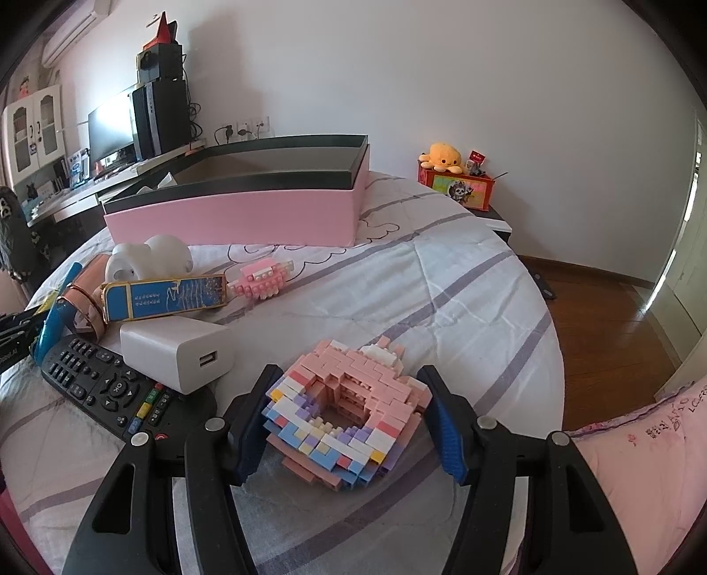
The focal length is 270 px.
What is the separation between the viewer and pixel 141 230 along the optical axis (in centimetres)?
21.1

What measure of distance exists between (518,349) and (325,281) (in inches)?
4.79

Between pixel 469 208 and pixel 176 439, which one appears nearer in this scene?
pixel 176 439

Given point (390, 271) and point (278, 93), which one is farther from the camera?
point (278, 93)

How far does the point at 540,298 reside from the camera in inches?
6.32

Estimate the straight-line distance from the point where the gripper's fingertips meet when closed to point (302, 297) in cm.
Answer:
5.8

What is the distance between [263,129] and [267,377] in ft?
4.54

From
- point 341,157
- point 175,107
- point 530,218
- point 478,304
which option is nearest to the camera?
point 478,304

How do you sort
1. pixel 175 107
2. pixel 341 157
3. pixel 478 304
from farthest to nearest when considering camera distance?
pixel 175 107, pixel 341 157, pixel 478 304

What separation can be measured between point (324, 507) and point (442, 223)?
0.24 metres

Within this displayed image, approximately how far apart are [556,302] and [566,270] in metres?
0.48

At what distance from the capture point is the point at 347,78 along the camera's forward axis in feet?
3.03

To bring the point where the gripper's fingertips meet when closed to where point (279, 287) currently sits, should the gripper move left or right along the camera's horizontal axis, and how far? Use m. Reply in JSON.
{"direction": "left", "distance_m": 0.043}

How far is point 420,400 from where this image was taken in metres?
0.09

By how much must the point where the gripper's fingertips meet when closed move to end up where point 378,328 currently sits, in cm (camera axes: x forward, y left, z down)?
(1.0, -1.4, -2.3)

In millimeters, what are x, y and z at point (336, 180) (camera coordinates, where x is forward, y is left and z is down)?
(177, 9, -85)

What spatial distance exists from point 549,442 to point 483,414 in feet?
0.14

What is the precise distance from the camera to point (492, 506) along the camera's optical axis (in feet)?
0.14

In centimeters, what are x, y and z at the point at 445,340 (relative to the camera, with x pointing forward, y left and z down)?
(13.3, -5.0, 1.9)

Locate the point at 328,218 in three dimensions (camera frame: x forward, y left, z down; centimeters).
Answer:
(19.3, 1.5, -6.2)

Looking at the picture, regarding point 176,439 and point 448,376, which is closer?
point 176,439

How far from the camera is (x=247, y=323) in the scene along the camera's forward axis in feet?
0.47

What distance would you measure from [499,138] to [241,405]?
1.50 meters

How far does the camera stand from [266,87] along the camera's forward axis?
3.103 feet

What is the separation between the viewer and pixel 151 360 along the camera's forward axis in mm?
93

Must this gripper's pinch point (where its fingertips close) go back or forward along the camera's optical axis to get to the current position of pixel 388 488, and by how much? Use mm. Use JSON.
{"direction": "back", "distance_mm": 49}

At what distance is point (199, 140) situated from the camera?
1.09m
